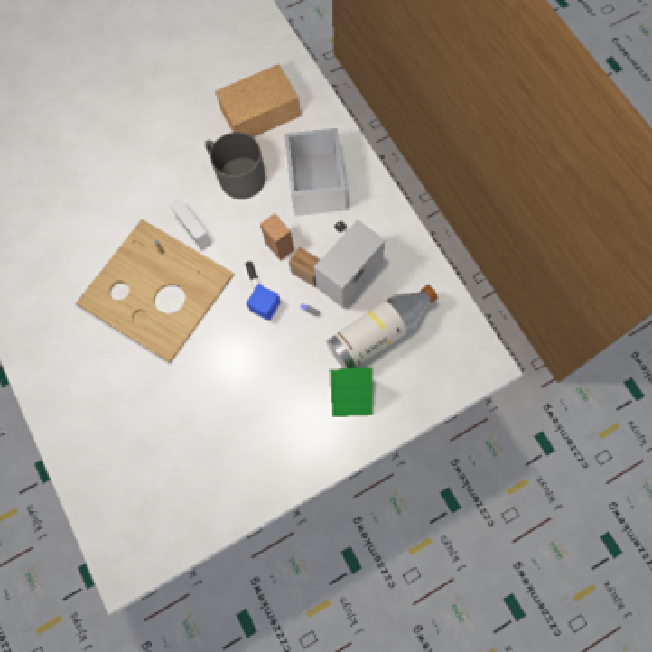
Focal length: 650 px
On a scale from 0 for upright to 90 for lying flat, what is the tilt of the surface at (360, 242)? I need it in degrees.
90
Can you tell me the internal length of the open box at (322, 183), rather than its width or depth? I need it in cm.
10.7
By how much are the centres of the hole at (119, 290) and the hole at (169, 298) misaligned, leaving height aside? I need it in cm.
8.8
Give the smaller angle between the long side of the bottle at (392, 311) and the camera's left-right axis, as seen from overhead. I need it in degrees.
34
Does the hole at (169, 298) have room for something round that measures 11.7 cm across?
No.
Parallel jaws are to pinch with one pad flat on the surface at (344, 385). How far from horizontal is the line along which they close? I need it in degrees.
41
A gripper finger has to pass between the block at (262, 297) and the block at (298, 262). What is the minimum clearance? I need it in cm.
5.3
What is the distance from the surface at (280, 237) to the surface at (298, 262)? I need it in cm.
5.2
